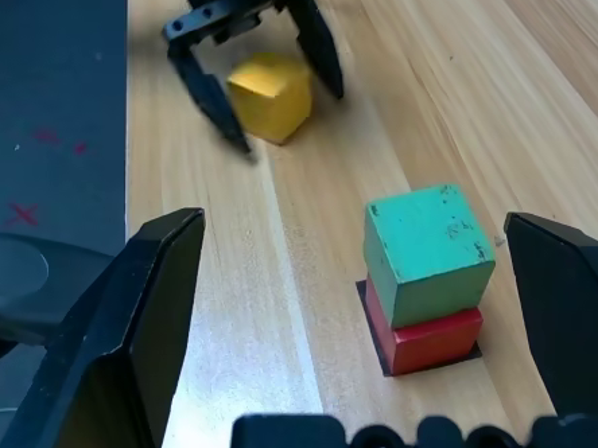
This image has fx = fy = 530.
(1) What is the depth value of the surface at (536, 241)?
Solution: 11.2 centimeters
(2) What is the depth value of the surface at (577, 285)?
Solution: 9.6 centimeters
(3) What is the depth value of the surface at (243, 234)?
Solution: 30.7 centimeters
(4) What is the depth value of the surface at (406, 357)?
Solution: 23.5 centimeters
(5) What is the depth value of the surface at (319, 406)?
Solution: 24.7 centimeters
(6) What is the depth value of the surface at (260, 224)?
Solution: 31.1 centimeters
